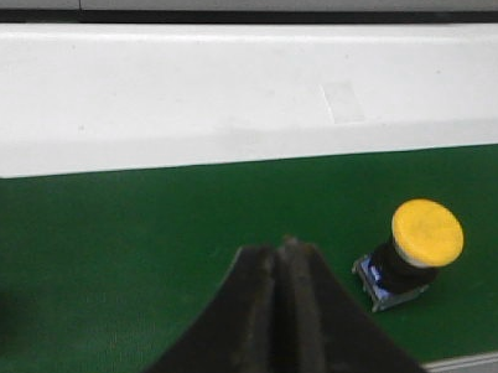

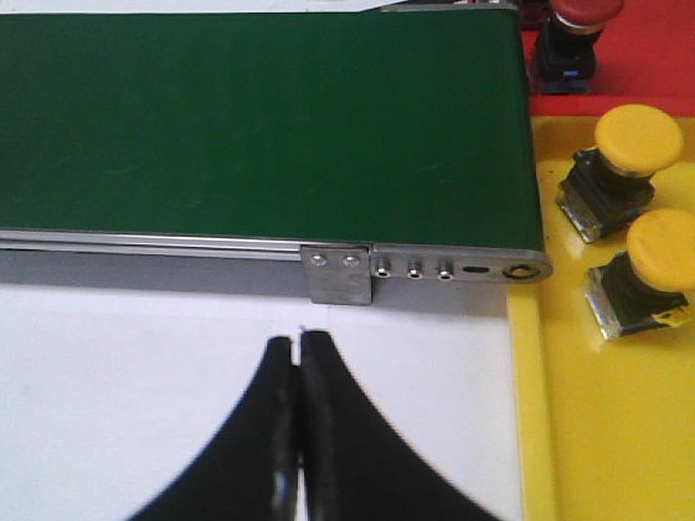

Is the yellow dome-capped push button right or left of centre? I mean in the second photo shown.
right
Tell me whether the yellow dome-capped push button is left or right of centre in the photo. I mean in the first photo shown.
right
